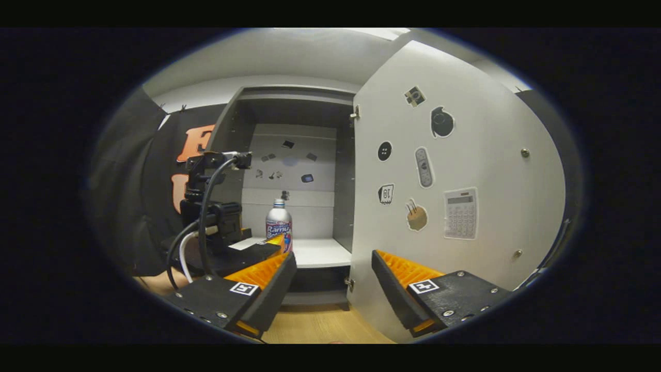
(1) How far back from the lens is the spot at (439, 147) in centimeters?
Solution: Approx. 14.8 cm
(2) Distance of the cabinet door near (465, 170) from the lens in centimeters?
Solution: Approx. 11.6 cm
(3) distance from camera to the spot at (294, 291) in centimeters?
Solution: Approx. 50.5 cm
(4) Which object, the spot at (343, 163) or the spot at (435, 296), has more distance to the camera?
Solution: The spot at (343, 163)
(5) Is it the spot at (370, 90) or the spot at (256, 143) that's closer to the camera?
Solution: The spot at (370, 90)
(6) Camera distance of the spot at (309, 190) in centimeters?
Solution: Approx. 70.5 cm
